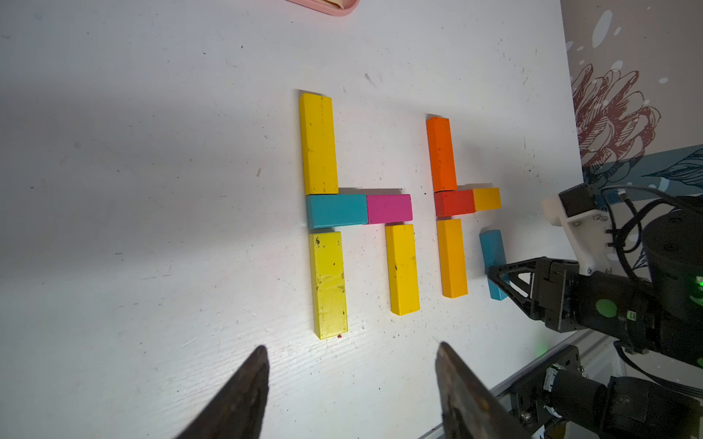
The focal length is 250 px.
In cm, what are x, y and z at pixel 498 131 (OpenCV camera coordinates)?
(23.6, -12.6, 39.3)

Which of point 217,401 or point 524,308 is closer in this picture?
point 217,401

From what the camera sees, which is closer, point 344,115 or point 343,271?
point 343,271

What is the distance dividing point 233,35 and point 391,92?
172mm

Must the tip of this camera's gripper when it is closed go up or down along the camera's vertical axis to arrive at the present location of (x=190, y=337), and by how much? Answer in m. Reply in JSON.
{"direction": "down", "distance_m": 0.035}

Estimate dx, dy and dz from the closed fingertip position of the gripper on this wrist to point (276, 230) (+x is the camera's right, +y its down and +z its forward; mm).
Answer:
(-66, -38, 124)

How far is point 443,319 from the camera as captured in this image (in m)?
0.306

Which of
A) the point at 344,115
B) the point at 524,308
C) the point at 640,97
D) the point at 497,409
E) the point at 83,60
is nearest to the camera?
the point at 497,409

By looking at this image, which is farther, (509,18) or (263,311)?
(509,18)

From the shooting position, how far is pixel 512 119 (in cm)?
41.5

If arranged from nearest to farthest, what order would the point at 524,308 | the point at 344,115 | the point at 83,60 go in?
the point at 83,60 < the point at 344,115 < the point at 524,308

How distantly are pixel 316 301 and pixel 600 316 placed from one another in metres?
0.271

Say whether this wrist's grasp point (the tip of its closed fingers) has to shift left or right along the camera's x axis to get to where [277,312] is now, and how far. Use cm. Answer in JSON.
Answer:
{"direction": "left", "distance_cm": 6.4}

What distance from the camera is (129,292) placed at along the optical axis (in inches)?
6.69

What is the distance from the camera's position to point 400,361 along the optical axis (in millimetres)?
270

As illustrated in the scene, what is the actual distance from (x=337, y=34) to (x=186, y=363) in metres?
0.316

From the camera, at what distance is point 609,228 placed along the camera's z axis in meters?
0.252

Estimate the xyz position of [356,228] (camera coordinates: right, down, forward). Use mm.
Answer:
(6, 12, 258)

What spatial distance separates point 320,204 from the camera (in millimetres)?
225

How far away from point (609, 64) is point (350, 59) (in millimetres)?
627

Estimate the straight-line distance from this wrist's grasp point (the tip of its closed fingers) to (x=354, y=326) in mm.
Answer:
162

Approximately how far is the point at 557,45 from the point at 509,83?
229 millimetres

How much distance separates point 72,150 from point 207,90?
95mm

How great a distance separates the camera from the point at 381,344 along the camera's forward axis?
0.261m

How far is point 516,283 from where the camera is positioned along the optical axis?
322mm

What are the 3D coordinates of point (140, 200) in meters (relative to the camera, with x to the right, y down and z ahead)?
(-0.151, -0.010, 0.177)

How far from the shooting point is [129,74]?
179 millimetres
